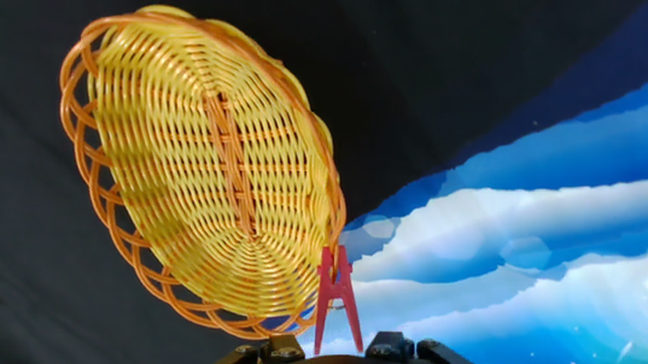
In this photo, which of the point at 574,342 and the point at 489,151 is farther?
the point at 574,342

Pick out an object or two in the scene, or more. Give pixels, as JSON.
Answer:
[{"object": "tiny red clamp", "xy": [336, 294]}]

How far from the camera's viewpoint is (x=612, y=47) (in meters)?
0.22

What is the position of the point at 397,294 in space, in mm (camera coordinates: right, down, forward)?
(47, 73, 347)

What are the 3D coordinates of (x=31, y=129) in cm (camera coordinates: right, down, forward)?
(-18.6, -3.3, 35.7)

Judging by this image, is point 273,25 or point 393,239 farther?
point 393,239

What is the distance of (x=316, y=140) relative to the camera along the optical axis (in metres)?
0.25

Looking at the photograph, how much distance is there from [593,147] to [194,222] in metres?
0.23

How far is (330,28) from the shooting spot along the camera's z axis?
0.25 m

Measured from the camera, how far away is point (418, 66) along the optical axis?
0.25 metres

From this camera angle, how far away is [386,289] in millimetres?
348

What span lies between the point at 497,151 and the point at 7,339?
51.2cm

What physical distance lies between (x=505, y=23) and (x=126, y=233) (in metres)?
0.24

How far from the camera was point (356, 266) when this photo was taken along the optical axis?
0.34 meters

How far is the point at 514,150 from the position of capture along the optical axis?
0.853ft

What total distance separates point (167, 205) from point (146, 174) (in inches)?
0.99

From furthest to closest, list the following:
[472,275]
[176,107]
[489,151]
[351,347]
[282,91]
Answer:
1. [351,347]
2. [472,275]
3. [176,107]
4. [489,151]
5. [282,91]

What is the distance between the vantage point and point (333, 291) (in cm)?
28.0
